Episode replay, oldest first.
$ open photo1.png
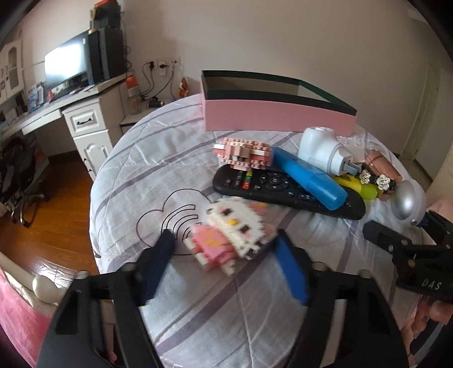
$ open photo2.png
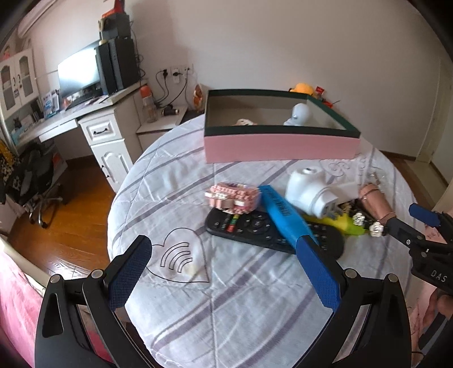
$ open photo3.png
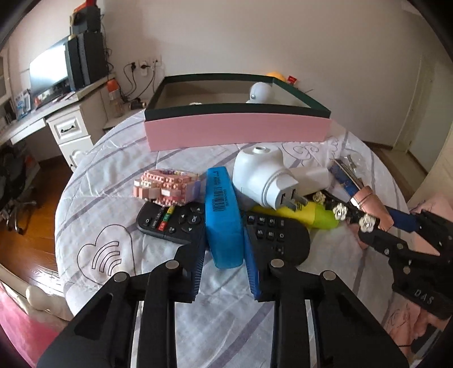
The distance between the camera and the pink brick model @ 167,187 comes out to 0.128 meters.
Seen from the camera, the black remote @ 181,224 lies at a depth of 0.135 meters.
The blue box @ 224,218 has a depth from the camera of 0.119 meters.
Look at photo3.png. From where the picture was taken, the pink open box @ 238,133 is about 0.226 meters away.
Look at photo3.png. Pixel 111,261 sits 0.113 meters from the camera.
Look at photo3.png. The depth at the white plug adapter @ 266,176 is 0.129 meters.
